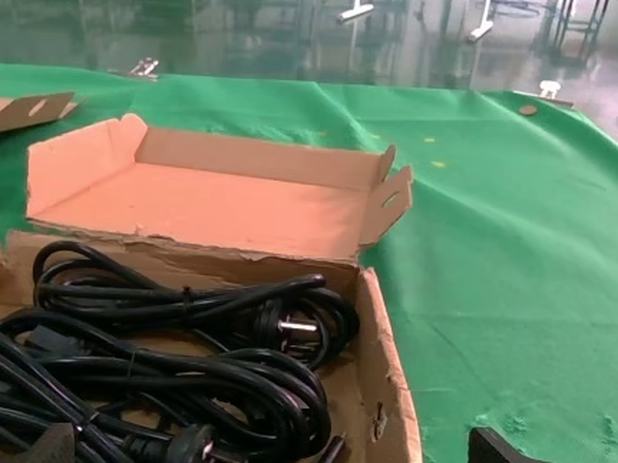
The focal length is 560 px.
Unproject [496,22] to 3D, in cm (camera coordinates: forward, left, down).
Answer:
(358.6, -117.0, -131.5)

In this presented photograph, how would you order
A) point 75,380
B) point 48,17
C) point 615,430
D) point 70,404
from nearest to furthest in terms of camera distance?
point 70,404
point 75,380
point 615,430
point 48,17

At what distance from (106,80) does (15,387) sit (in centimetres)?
52.3

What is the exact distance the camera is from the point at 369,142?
1.888 feet

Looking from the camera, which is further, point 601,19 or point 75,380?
point 601,19

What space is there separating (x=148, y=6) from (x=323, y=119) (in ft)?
11.626

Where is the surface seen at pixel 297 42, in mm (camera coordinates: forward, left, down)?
(3159, 68, -1075)

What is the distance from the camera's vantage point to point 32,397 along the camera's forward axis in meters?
0.255

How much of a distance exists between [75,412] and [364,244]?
0.645 feet

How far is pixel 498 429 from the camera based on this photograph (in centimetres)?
30.3

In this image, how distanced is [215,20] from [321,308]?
11.413 feet

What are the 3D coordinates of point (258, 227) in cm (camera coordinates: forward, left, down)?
(43.3, 3.9, -0.4)

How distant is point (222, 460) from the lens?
0.829 ft

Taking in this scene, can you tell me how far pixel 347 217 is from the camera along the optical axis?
45.8 cm

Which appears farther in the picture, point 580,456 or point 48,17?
point 48,17

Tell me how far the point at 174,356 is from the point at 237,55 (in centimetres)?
289.5

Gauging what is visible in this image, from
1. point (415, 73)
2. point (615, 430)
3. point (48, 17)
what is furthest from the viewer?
point (48, 17)

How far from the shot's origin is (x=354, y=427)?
29.6 cm

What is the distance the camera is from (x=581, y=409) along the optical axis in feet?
1.049

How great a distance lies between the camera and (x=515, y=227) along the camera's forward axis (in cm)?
47.0

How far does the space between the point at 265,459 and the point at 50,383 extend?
10.8 centimetres

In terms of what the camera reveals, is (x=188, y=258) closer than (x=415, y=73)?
Yes

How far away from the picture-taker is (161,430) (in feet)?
0.892
